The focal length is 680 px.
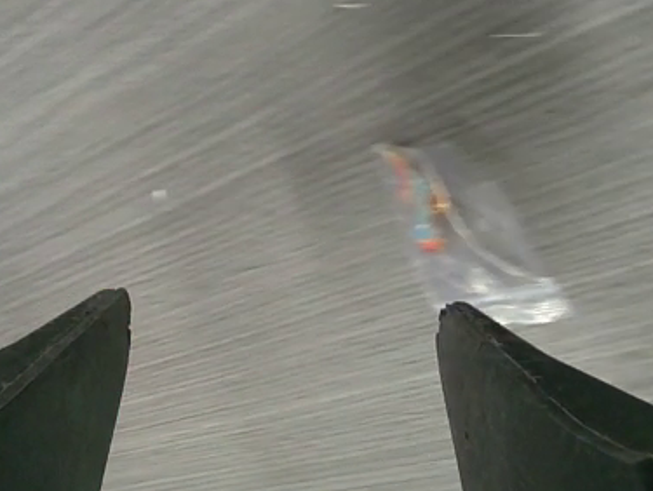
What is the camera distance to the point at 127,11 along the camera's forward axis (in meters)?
0.226

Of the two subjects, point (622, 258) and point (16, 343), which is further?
point (622, 258)

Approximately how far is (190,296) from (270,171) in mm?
61

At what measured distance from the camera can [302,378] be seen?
245 mm

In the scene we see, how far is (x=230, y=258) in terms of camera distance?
24.1 cm

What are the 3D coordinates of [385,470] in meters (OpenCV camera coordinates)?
(0.021, 0.080, 0.244)

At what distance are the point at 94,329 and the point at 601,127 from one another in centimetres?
13.9

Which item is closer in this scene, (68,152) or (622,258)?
(622,258)

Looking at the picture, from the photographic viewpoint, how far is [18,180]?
267 mm

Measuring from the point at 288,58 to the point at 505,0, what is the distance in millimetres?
66

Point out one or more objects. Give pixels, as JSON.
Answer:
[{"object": "clear packet", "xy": [465, 232]}]

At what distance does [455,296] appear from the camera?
214 millimetres

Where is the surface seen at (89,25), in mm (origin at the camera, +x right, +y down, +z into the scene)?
(-83, -77, 233)

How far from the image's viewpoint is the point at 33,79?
25.0cm

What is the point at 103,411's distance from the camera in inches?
5.13

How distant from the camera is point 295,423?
25.3 cm

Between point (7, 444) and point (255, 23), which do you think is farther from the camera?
point (255, 23)

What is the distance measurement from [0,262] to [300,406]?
14.5 cm
